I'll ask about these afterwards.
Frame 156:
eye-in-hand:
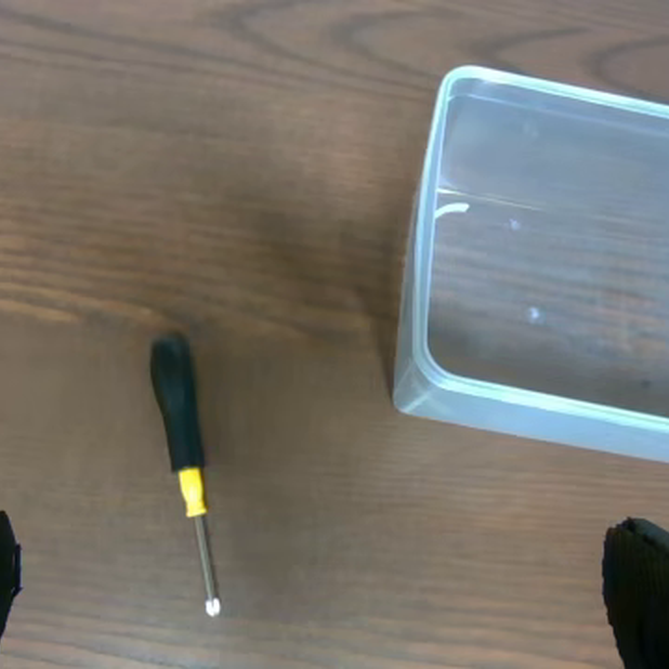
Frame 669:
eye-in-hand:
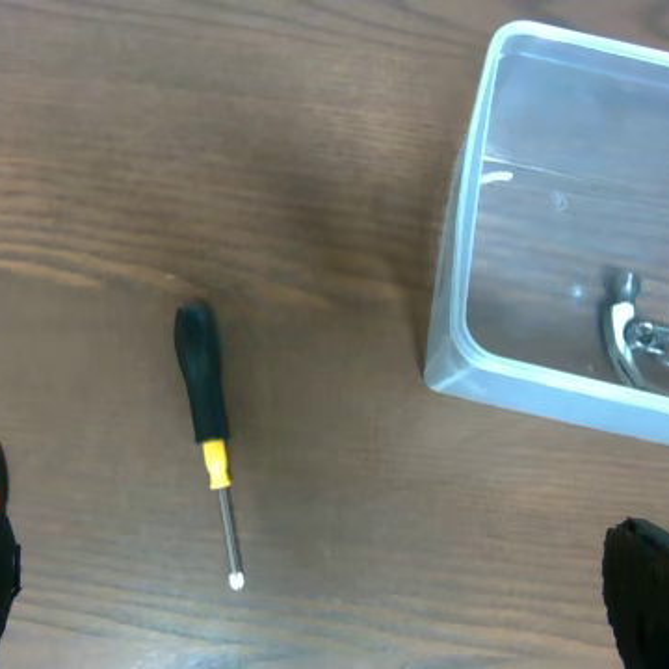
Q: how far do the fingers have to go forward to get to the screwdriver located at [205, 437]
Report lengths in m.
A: 0.186 meters or so.
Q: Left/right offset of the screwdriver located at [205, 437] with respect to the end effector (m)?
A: 0.055 meters left, roughly.
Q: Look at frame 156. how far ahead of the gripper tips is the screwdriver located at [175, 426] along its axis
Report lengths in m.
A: Approx. 0.202 meters.
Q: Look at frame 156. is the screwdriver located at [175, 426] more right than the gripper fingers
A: no
